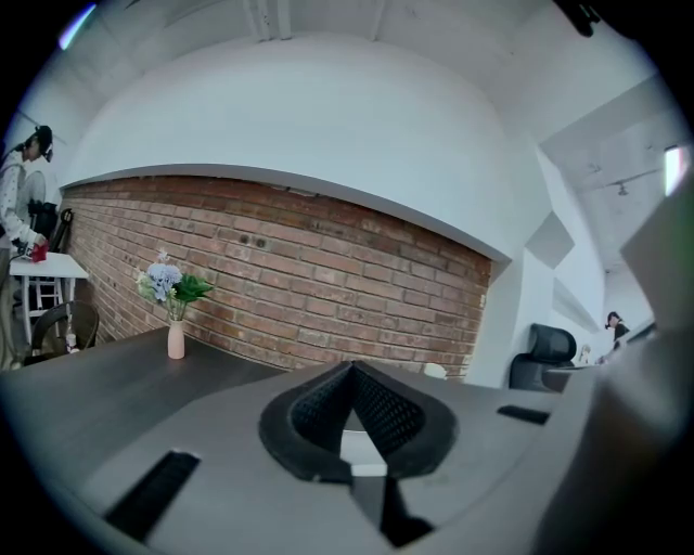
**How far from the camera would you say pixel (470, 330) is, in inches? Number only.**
26.4

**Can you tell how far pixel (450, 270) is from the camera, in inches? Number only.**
26.1

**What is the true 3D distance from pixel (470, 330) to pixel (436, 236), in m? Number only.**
0.479

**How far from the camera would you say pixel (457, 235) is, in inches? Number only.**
22.5

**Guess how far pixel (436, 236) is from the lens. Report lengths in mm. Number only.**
658

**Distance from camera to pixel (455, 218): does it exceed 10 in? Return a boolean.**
true

